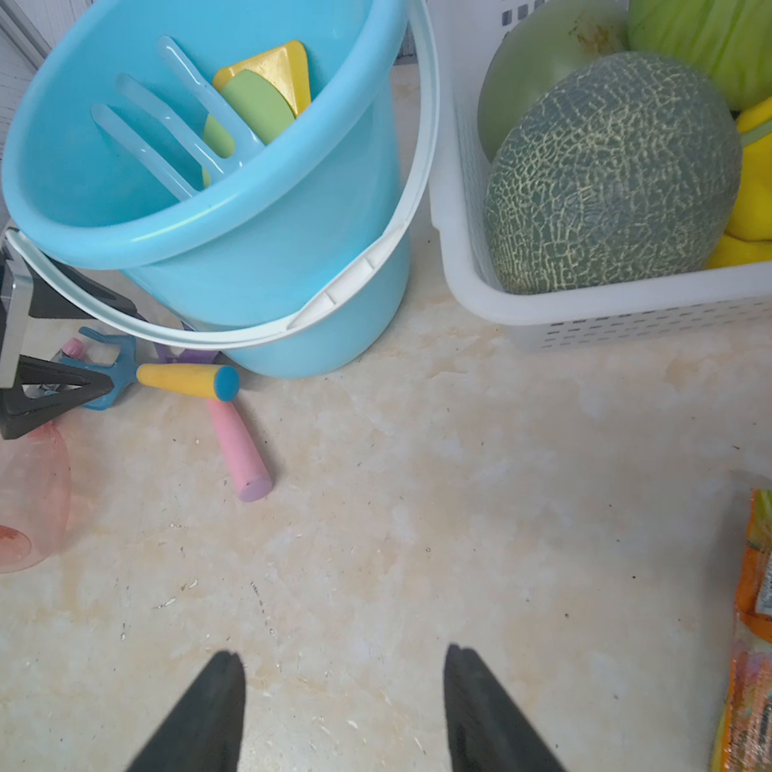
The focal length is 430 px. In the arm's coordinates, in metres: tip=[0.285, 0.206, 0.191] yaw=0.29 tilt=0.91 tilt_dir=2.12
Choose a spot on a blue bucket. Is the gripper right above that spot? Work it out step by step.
Blue bucket: at (235, 253)
Going straight down, the gripper lands at: (441, 627)
Offset right in the picture ≈ -0.059 m
Offset up in the picture ≈ 0.140 m
Picture right, in the arm's axes = (cos(yaw), sin(yaw)) = (cos(0.29), sin(0.29)) = (0.958, 0.286)
Picture up, in the arm's axes = (-sin(yaw), cos(yaw)) = (-0.286, 0.958)
Move = offset right × picture right + offset up × picture up = -0.059 × (0.958, 0.286) + 0.140 × (-0.286, 0.958) = (-0.097, 0.117) m
New position = tip + move = (0.285, 0.206) + (-0.097, 0.117) = (0.188, 0.323) m
Length of the move = √((-0.097)² + 0.117²) = 0.152 m
Lined up (within 0.02 m)? 0.152 ≥ 0.02, so no
